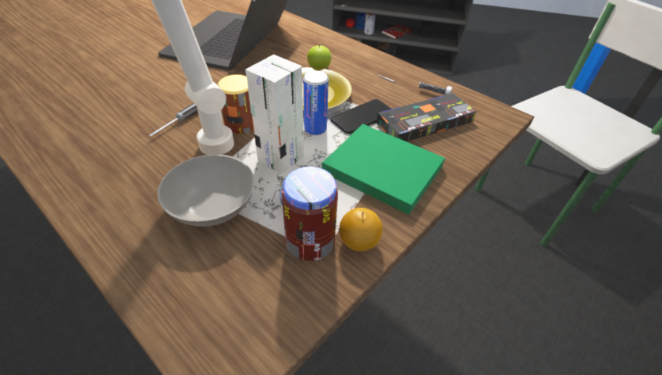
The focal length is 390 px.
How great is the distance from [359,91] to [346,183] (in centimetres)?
34.9

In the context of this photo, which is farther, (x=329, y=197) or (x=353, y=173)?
(x=353, y=173)

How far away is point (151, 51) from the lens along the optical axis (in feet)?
3.694

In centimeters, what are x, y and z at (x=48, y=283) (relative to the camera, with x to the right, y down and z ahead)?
(-107.3, 36.6, 146.5)

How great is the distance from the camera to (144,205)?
2.333ft

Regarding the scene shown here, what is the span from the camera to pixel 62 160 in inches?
31.01

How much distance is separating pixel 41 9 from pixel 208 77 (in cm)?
104.2

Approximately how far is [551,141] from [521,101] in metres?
1.175

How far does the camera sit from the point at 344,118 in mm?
911

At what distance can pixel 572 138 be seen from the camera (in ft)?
4.787

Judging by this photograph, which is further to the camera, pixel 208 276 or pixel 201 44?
pixel 201 44

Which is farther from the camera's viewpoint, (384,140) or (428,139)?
(428,139)

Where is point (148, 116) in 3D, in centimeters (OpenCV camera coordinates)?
(-42.6, -16.5, 90.3)

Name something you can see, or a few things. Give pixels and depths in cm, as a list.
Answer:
- laptop (226, 31): 120.9 cm
- jar (310, 212): 55.0 cm
- box (384, 167): 76.5 cm
- screwdriver (181, 116): 87.9 cm

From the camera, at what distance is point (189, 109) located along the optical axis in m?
0.893

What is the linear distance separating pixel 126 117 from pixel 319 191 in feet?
1.957

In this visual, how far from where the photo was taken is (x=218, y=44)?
3.751 feet

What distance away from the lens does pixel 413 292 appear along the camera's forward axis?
1493mm
